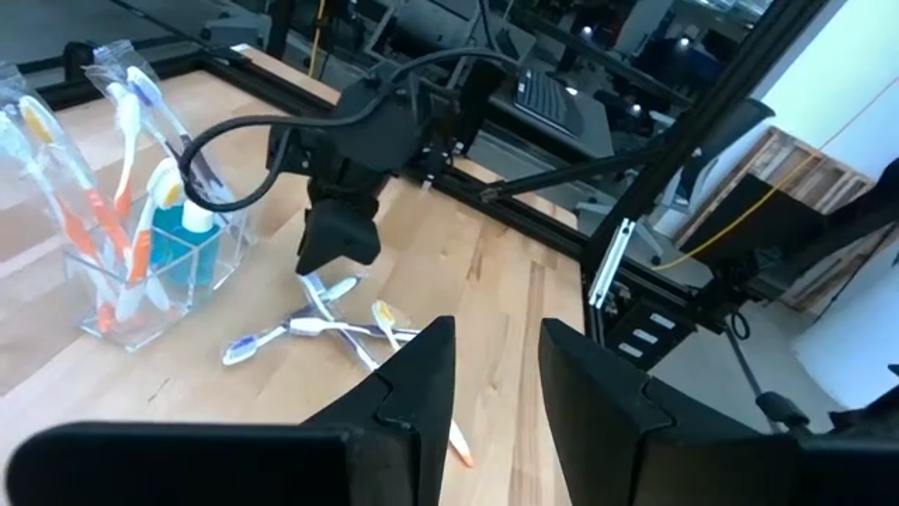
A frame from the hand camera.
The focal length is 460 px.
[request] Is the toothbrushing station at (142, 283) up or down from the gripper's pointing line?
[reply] down
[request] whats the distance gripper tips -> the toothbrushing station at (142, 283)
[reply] 321 millimeters
